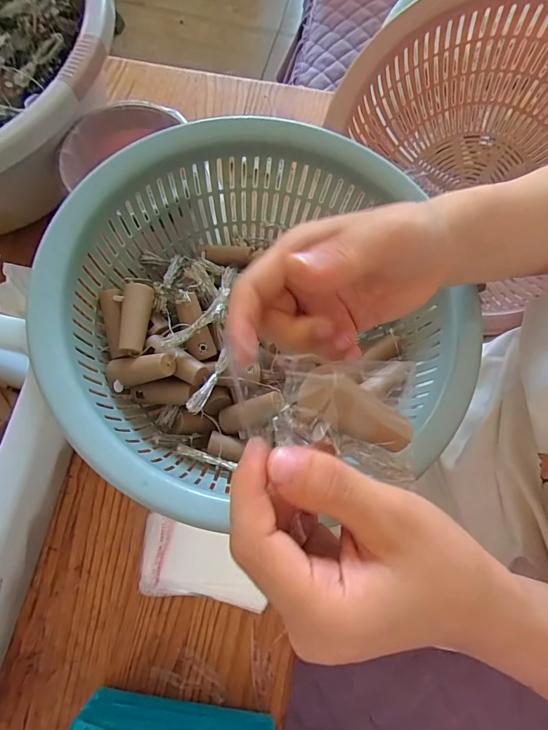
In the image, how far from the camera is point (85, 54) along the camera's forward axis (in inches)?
11.90

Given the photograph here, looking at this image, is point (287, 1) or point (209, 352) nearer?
point (209, 352)

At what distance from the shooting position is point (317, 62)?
615mm

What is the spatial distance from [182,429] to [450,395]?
0.618 ft

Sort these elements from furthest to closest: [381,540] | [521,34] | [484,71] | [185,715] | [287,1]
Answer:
[287,1]
[484,71]
[521,34]
[185,715]
[381,540]

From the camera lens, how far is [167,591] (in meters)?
0.32

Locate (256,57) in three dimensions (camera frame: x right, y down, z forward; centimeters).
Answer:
(-5.5, -98.8, 130.3)

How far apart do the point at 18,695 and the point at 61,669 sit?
33 mm

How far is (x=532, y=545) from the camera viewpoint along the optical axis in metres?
0.27

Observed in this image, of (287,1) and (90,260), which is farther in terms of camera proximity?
(287,1)

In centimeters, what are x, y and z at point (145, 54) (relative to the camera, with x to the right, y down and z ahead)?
(-39.4, -95.6, 124.7)

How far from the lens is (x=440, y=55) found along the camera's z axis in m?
0.38

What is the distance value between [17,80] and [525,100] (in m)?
0.46

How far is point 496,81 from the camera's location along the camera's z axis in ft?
1.30

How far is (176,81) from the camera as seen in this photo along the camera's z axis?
46.6cm

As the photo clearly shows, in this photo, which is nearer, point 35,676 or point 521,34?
point 35,676

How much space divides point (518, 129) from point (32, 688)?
66.1cm

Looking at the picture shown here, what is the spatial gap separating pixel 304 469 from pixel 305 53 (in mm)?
736

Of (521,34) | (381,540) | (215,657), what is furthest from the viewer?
(521,34)

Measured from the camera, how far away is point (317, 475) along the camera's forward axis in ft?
0.45

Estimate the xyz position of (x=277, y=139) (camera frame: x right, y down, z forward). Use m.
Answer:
(0.003, -0.172, 0.308)

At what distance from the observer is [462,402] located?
0.26 metres

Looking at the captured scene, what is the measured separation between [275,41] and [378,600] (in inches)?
63.30
